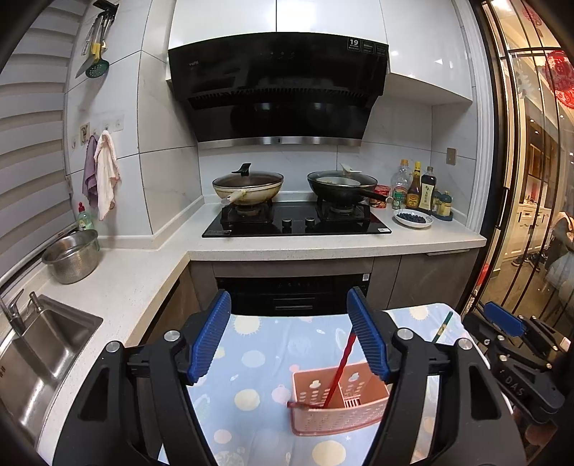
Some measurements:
Depth comparison of point (220, 397) and point (427, 225): the farther is point (427, 225).
Looking through the camera, point (192, 167) is about 107.3 cm away.
The z-distance from the camera to point (309, 357) is 40.6 cm.
Measured from the camera, point (254, 414) is 28.4 cm away.
Measured from the camera, point (208, 54) is 61.2 cm away.
